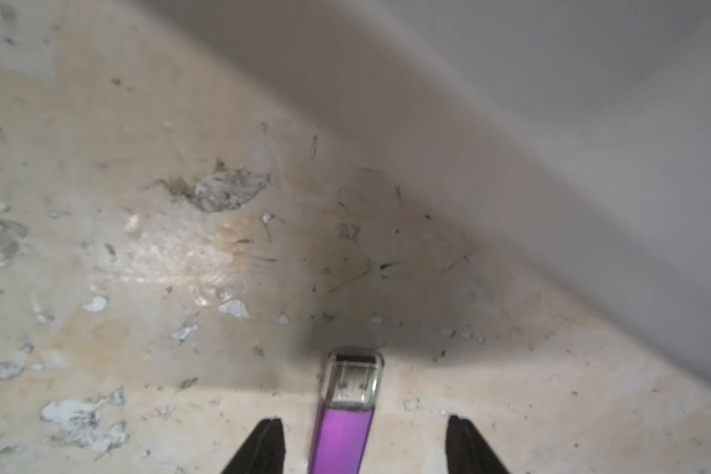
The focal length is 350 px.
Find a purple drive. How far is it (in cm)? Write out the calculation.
Location: (354, 367)
Opposite edges: (317, 414), (370, 425)
Size in the image = sqrt((370 - 317)^2 + (425 - 414)^2) = 54 px
True size: about 1.7 cm
Distance = focal length * true size / size in the image = 350 * 1.7 / 54 = 11.0 cm
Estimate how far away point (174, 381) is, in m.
0.102
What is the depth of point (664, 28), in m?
0.081
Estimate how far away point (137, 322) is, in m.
0.094
